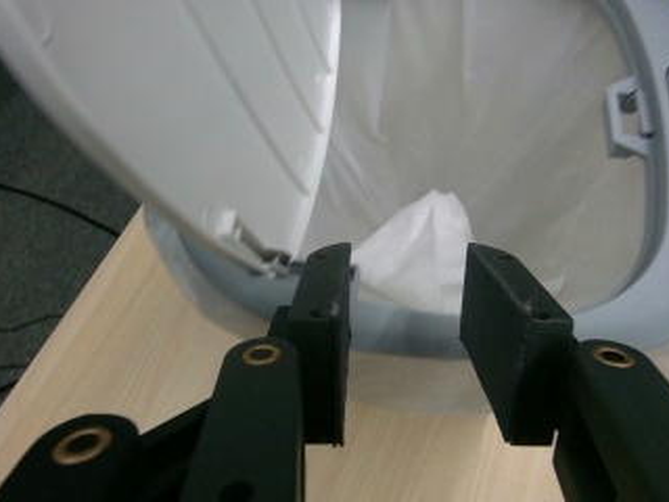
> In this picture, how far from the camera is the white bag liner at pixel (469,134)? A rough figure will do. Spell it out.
Twenty-six centimetres
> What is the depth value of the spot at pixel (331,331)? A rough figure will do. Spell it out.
Seven centimetres
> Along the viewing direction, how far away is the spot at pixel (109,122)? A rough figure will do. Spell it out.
Eight centimetres
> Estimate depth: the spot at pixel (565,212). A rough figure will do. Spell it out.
Twenty-two centimetres
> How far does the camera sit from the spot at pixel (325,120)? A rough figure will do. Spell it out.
Twenty centimetres
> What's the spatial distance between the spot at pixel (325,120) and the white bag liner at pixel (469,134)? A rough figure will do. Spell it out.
Ten centimetres
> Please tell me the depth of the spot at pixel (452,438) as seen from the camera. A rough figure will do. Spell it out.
Thirty-four centimetres
